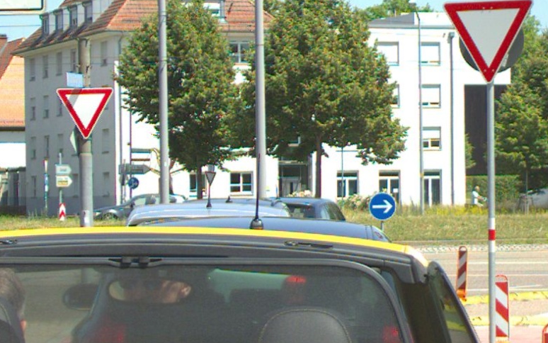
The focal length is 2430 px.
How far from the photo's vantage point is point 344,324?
4630 mm

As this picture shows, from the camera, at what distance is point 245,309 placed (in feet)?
15.2

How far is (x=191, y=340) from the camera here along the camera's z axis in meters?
4.60

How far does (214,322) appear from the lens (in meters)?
4.62

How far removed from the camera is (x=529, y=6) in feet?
70.4

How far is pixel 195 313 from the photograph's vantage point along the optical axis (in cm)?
463

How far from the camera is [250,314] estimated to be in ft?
15.2
